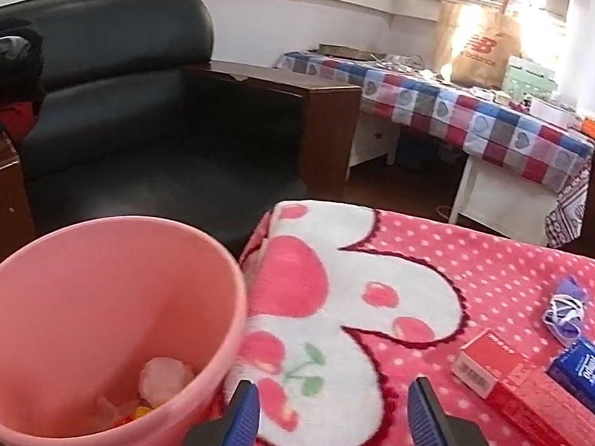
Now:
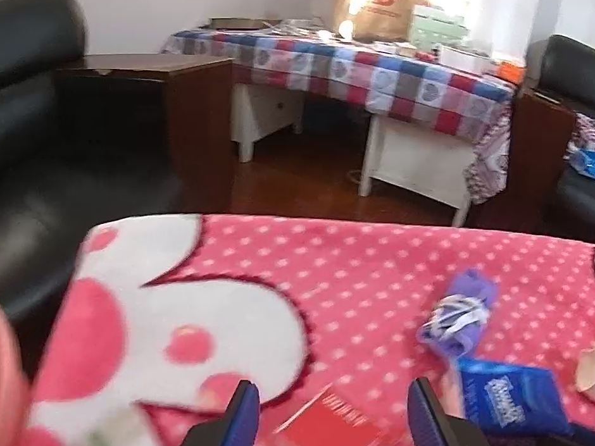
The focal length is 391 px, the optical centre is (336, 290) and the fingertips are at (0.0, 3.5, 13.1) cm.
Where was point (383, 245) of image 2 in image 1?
[508, 253]
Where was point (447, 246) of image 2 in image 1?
[551, 261]
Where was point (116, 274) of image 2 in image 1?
[313, 238]
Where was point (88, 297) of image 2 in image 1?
[294, 249]
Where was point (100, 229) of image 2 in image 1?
[286, 204]
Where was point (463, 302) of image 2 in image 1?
[570, 301]
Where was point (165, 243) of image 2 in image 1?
[349, 223]
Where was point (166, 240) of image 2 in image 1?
[349, 221]
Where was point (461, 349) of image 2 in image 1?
[573, 333]
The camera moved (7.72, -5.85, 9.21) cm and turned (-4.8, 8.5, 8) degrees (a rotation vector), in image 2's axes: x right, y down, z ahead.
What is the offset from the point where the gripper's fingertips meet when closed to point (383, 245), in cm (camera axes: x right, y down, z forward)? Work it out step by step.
In image 1: (508, 253)
Lens distortion: too large to triangulate
Depth: about 31.4 cm
Right of the camera = (x - centre x) * depth / focal length = (383 - 336) * 31.4 / 391 = 3.8 cm
Down from the camera = (y - centre y) * depth / focal length = (245 - 290) * 31.4 / 391 = -3.6 cm
Offset = (right, down, depth) - fingertips = (3.8, -3.6, 31.4) - (0.0, 3.5, 13.1) = (3.8, -7.1, 18.3) cm
If I closed now, would that point be between the fingertips? no
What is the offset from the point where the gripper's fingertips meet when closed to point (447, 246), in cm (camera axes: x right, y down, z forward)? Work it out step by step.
In image 1: (551, 261)
Lens distortion: too large to triangulate
Depth: about 32.4 cm
Right of the camera: about 9.5 cm
Down from the camera: about -3.8 cm
Offset = (right, down, depth) - fingertips = (9.5, -3.8, 32.4) - (0.0, 3.5, 13.1) = (9.5, -7.3, 19.3) cm
If I closed now, would that point be between the fingertips? no
